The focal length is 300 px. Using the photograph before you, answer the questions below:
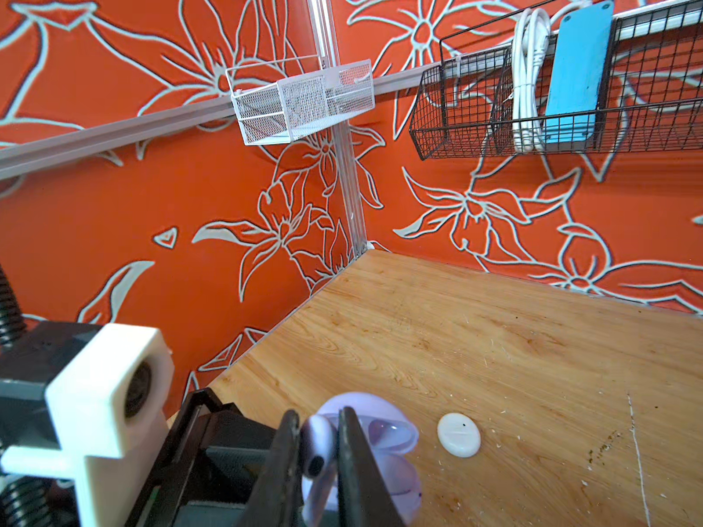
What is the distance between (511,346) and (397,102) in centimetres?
50.7

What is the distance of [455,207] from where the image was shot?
697mm

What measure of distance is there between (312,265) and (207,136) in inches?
15.31

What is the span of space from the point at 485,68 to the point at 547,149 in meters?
0.19

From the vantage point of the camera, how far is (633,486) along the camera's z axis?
1.138ft

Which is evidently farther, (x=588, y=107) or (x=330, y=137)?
(x=330, y=137)

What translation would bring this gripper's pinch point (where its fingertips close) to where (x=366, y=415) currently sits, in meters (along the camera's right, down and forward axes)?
(0.017, 0.014, 0.037)

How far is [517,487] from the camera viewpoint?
0.36 m

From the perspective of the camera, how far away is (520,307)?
0.58 metres

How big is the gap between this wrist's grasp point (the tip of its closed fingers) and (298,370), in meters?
0.47

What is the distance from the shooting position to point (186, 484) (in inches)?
4.92

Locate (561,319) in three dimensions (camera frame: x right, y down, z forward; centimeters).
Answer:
(35.1, 8.8, 54.7)

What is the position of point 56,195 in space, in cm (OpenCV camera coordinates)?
(-40.9, -8.9, 36.4)

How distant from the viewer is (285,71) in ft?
2.03

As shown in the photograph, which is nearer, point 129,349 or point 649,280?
point 129,349

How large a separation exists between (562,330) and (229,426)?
21.85 inches

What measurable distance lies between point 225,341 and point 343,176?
0.50m

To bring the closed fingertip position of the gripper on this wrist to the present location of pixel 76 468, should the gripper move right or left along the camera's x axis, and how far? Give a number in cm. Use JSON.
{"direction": "left", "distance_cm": 7.9}

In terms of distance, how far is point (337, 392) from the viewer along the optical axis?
48.8 centimetres

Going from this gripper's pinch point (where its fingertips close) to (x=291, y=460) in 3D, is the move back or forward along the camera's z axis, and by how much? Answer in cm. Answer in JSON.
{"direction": "back", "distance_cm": 2.3}

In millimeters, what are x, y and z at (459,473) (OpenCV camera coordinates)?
(125, 232, 374)

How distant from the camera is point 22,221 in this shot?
342 millimetres

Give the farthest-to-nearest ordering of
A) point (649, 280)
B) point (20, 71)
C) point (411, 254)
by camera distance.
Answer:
point (411, 254)
point (649, 280)
point (20, 71)

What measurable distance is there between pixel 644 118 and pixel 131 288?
0.81 meters

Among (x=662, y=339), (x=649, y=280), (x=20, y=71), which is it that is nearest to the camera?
(x=20, y=71)

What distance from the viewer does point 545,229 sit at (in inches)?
24.01

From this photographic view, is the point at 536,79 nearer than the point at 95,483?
No
